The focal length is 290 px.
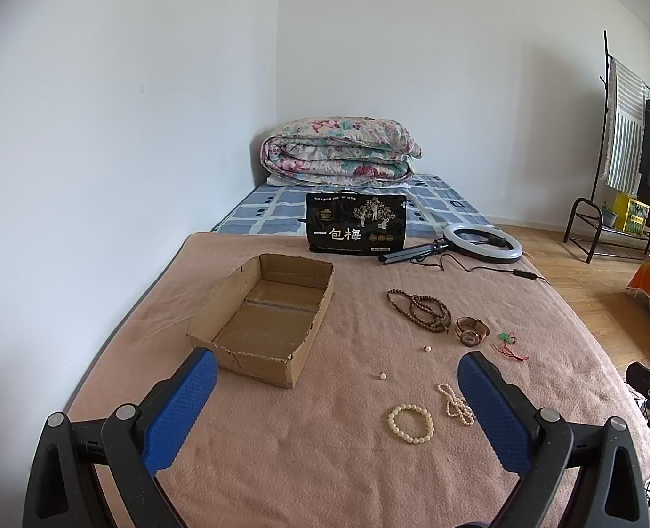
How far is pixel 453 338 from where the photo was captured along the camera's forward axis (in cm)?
45.2

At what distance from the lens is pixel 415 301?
1.732 ft

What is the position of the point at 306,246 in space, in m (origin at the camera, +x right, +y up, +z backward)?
(-0.047, 0.044, -0.745)

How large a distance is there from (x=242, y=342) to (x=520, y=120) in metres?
2.103

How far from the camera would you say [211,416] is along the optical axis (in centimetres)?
32.6

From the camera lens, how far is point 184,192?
0.725 m

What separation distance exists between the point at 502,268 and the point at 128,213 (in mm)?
897

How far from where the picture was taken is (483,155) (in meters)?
1.634

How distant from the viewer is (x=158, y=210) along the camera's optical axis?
24.05 inches

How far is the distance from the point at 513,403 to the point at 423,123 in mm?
1858

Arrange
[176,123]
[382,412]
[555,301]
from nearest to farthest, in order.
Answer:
1. [382,412]
2. [555,301]
3. [176,123]

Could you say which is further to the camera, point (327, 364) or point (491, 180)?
point (491, 180)

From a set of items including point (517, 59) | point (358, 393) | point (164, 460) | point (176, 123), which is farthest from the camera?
point (517, 59)

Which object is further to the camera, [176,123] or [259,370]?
[176,123]

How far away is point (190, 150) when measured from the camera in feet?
2.380

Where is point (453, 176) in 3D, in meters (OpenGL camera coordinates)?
(0.842, 0.585, -1.730)

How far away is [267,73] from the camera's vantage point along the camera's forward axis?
131.8cm

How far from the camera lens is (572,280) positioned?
46.36 inches

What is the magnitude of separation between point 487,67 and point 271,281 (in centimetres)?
189.3

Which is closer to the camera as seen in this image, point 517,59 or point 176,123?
point 176,123

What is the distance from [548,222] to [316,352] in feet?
7.510

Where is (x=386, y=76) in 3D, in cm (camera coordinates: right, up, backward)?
(36.2, 113.7, -146.4)

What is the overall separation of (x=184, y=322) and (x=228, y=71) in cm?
92.1
